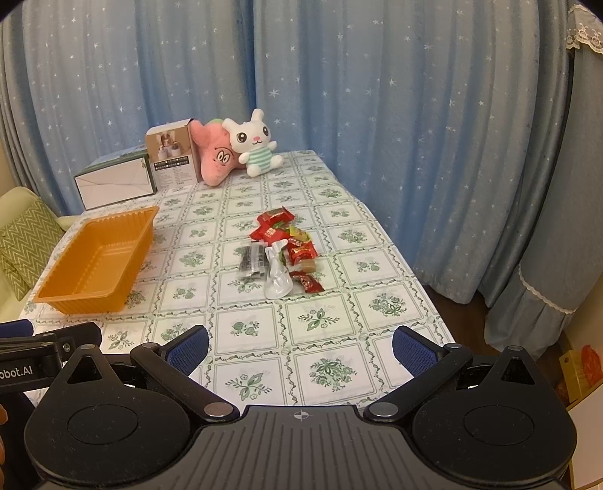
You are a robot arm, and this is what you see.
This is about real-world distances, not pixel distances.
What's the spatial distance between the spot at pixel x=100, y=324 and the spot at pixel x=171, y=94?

About 89.3cm

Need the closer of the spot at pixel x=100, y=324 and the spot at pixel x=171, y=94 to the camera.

The spot at pixel x=100, y=324

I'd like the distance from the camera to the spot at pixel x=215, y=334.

About 37.2cm

